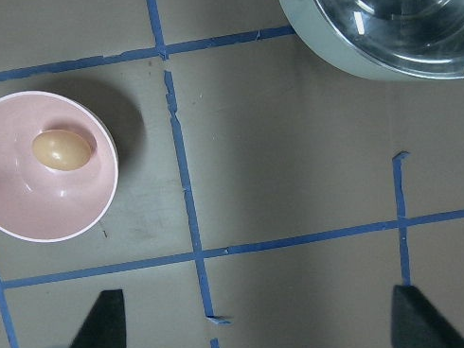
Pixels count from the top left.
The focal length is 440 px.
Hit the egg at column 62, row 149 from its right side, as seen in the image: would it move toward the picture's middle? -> No.
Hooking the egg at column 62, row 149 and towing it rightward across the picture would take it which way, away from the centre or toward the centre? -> Toward the centre.
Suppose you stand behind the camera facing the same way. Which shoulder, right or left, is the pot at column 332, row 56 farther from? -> Left.
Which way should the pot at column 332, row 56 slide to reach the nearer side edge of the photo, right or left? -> Right.
